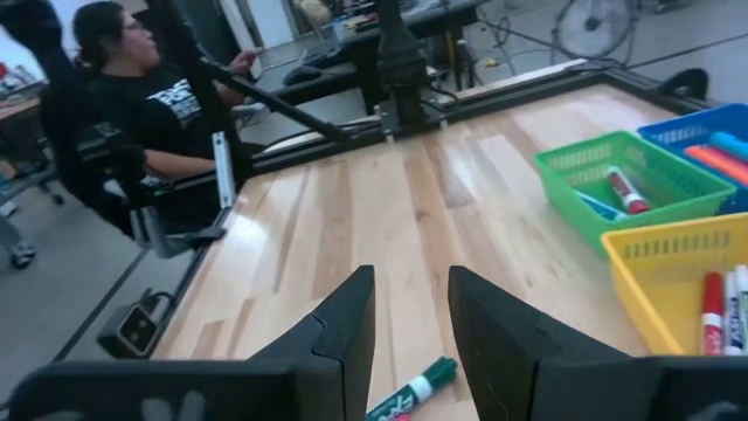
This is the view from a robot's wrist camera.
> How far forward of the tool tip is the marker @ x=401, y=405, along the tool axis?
Something like 122 millimeters.
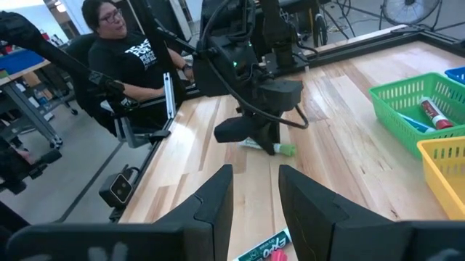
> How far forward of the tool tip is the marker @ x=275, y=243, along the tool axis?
Something like 124 millimeters.
